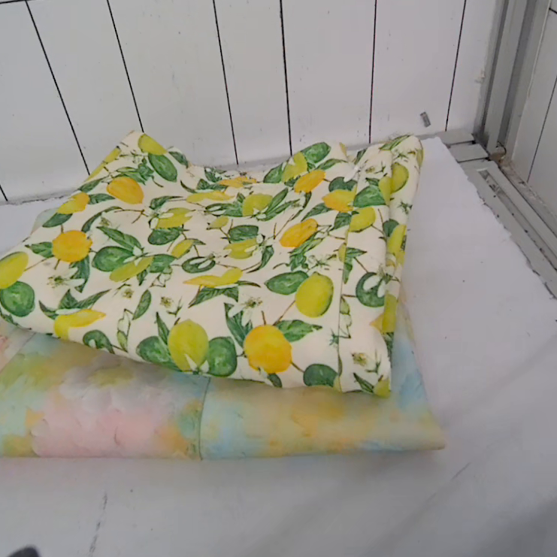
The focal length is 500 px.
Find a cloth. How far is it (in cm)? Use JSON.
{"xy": [190, 267], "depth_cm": 27.6}
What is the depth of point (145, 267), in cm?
28.4
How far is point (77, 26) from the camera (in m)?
0.387
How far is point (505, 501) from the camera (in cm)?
23.4
